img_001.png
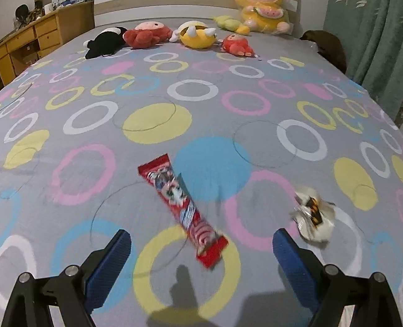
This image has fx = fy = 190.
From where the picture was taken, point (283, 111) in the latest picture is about 0.357 m away.
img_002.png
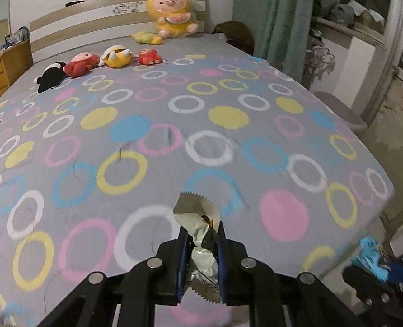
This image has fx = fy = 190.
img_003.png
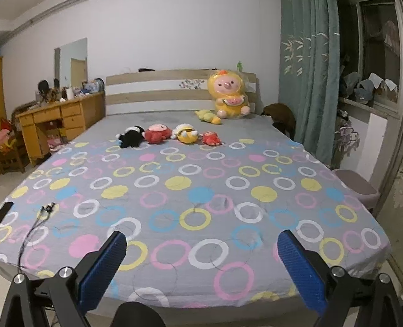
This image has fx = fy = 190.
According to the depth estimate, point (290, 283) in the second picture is 0.064 m from the camera.
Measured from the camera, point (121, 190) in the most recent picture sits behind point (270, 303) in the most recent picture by 0.377 m.
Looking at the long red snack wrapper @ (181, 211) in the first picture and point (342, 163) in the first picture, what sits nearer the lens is the long red snack wrapper @ (181, 211) in the first picture.
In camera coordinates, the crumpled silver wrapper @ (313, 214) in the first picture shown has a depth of 0.182 m.
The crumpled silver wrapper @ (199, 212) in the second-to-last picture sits 0.100 m from the camera.
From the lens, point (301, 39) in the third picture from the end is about 1.203 m away.
